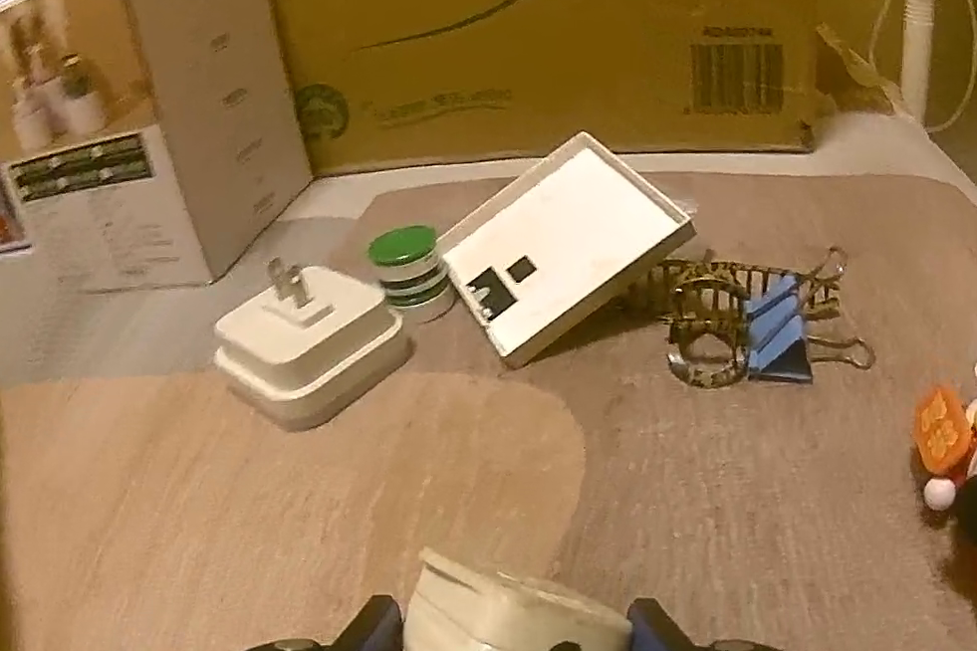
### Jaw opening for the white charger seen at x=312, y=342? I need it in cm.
6.6

